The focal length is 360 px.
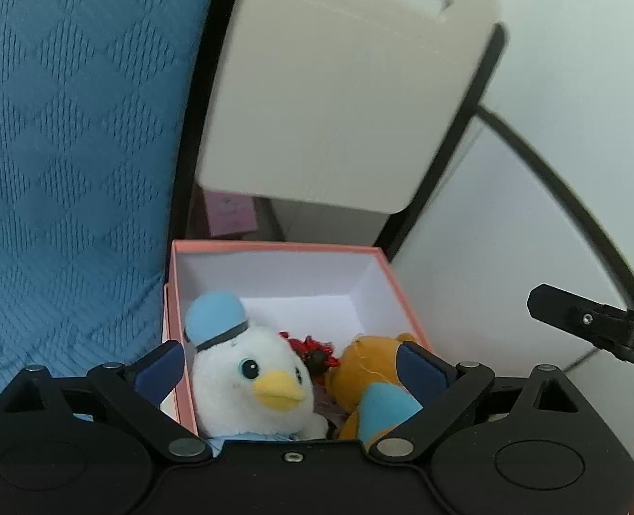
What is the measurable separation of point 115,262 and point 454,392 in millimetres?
542

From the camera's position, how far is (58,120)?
34.0 centimetres

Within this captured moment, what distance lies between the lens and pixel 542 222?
1.285 ft

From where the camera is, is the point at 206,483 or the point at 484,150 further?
the point at 484,150

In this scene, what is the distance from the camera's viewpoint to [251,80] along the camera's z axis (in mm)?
339

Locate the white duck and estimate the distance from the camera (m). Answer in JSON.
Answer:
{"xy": [251, 377], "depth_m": 0.330}

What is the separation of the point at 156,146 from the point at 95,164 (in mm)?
93

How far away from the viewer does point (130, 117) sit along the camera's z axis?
368 mm

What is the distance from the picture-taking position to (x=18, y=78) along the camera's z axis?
27.9cm

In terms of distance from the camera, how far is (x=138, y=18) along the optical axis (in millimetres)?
288

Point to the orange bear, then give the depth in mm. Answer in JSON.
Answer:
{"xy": [365, 377], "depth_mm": 458}

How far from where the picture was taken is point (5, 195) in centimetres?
37.2

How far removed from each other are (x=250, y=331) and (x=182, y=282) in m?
0.16

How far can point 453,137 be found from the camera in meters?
0.46

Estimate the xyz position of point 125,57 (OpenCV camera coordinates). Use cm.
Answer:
(-21.2, -22.9, 31.5)

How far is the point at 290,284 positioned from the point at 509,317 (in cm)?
34.4

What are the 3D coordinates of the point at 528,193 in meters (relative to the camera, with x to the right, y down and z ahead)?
(0.282, -0.085, 0.411)

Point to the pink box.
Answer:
(403, 292)

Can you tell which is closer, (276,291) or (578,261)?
(578,261)

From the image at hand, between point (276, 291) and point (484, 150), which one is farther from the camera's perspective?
point (276, 291)

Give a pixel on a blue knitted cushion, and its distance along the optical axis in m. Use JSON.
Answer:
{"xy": [56, 149], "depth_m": 0.363}
